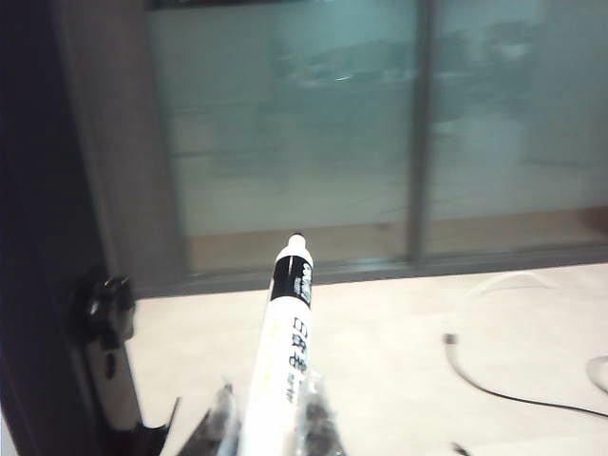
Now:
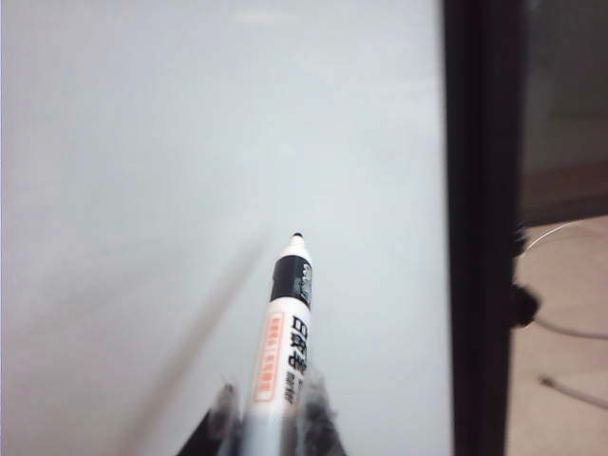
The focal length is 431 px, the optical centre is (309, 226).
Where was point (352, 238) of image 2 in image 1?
out of view
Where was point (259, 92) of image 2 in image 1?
out of view
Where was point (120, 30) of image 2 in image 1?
out of view
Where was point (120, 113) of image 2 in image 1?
out of view
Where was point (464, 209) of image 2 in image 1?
out of view
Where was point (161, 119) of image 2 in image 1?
out of view
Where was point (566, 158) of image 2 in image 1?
[513, 207]
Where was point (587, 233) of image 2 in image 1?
[531, 286]
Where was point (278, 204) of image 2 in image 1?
out of view
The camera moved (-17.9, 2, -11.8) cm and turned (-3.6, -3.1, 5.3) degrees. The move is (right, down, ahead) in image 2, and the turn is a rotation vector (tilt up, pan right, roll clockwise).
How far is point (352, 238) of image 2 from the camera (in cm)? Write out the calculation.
Same point in image 1: out of view, so can't triangulate
Depth ≈ 25.3 cm
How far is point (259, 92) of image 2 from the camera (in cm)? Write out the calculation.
Same point in image 1: out of view, so can't triangulate
Depth ≈ 21.5 cm
